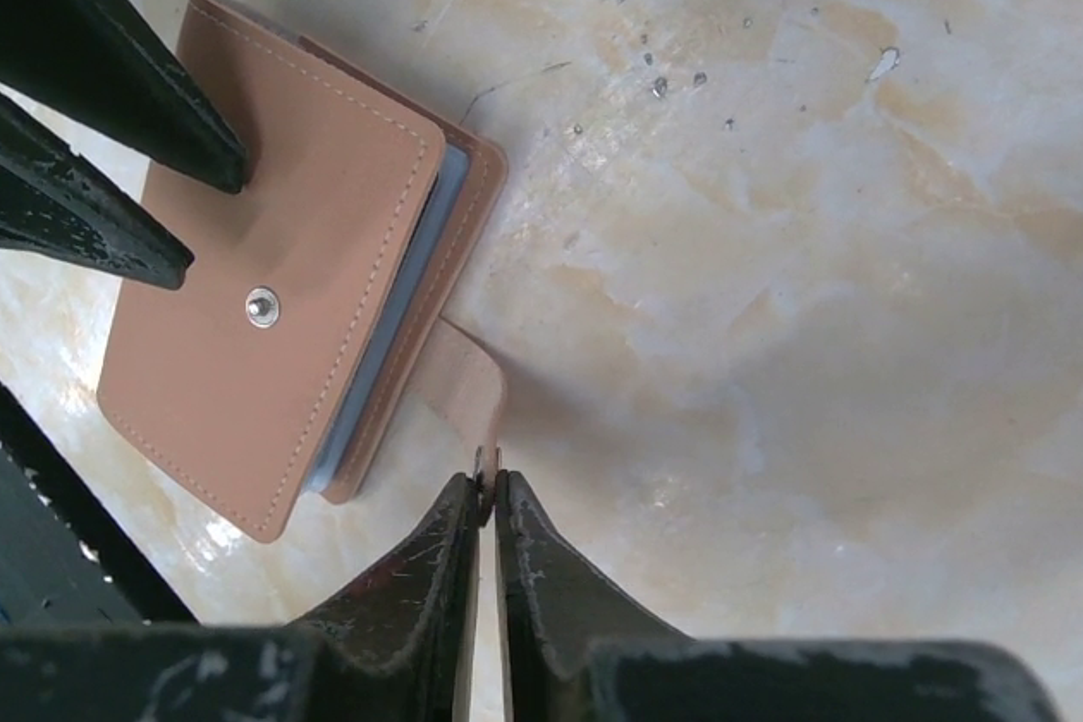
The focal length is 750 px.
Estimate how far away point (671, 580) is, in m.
0.18
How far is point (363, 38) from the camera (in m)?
0.17
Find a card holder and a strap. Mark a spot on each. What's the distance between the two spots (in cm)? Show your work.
Card holder: pixel (236, 349), depth ~ 16.7 cm
Strap: pixel (459, 380), depth ~ 18.0 cm
Offset in the image plane ~ 5.0 cm
Depth offset = 18.0 - 16.7 = 1.3 cm
Straight-line distance = sqrt(offset in the image plane**2 + depth offset**2) = sqrt(5.0**2 + 1.3**2) = 5.2 cm
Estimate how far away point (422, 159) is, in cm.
14.0
